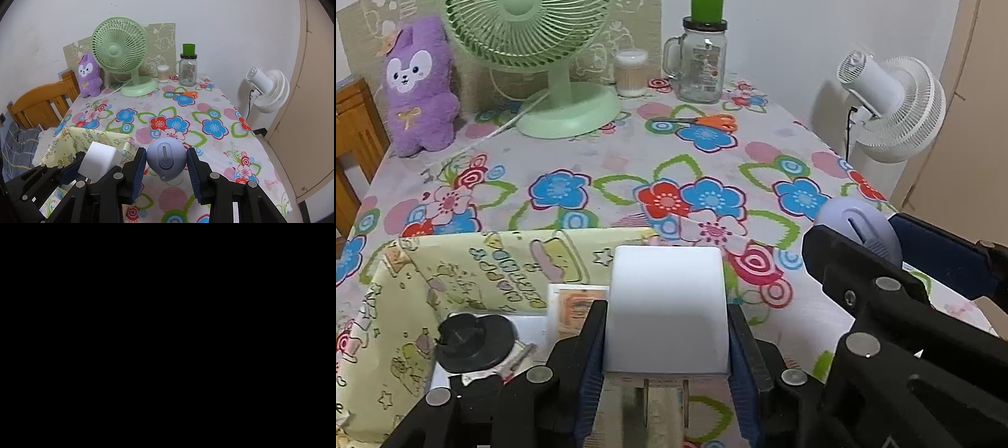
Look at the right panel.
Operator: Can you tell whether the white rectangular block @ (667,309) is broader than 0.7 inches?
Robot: Yes
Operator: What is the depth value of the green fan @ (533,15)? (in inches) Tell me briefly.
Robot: About 12.1 inches from the camera.
